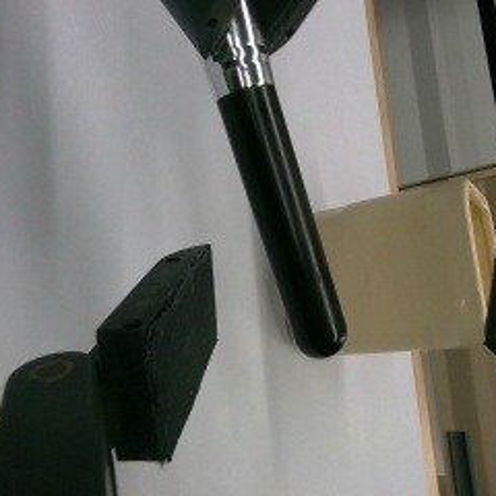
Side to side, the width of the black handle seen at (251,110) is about 0.6 in.
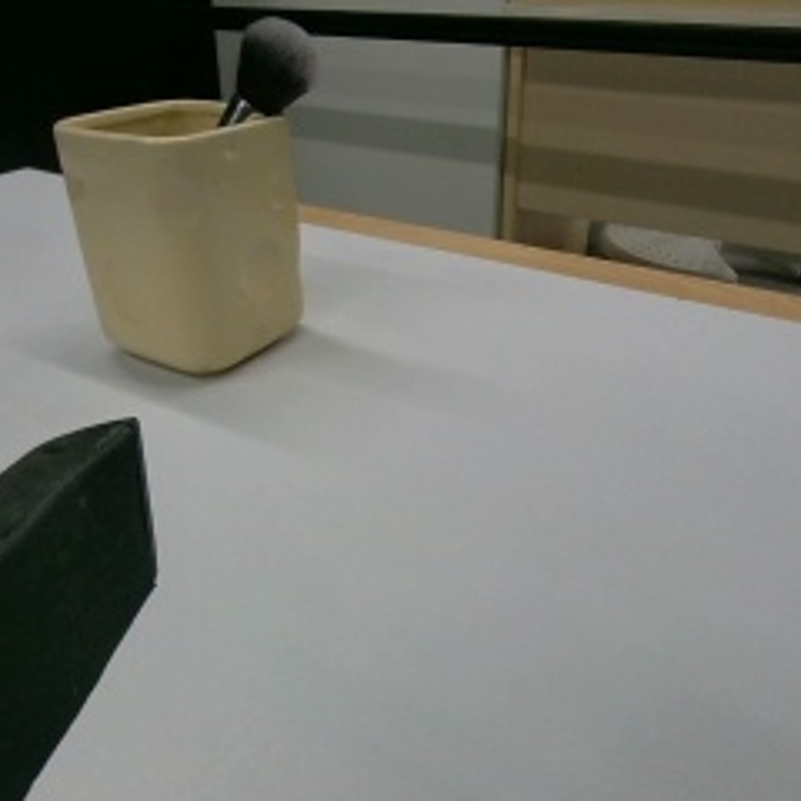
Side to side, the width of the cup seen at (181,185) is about 3.8 in.
